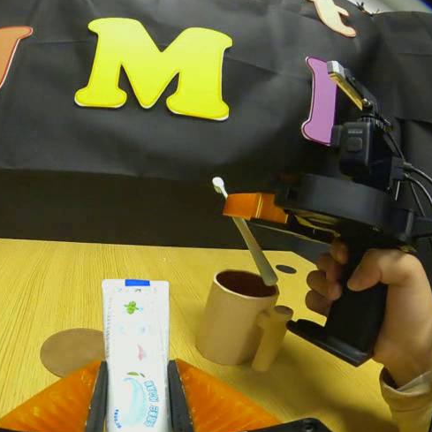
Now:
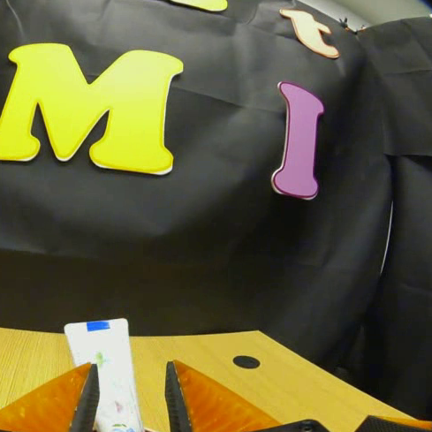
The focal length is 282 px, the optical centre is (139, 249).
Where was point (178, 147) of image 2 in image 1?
[232, 101]
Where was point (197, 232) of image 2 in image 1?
[247, 166]
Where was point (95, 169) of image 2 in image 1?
[171, 114]
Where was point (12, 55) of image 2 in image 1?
[91, 26]
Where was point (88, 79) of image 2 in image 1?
[160, 48]
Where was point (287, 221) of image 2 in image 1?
[313, 160]
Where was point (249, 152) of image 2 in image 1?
[284, 107]
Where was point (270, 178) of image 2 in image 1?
[300, 127]
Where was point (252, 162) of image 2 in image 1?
[287, 115]
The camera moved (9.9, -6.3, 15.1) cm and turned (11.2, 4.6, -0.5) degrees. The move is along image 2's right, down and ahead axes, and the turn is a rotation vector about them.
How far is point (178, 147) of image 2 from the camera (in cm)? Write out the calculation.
Same point in image 1: (232, 101)
Lens distortion: too large to triangulate
Depth ≈ 48.1 cm
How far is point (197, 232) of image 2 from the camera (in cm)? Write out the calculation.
Same point in image 1: (247, 166)
Lens distortion: too large to triangulate
Depth ≈ 50.6 cm
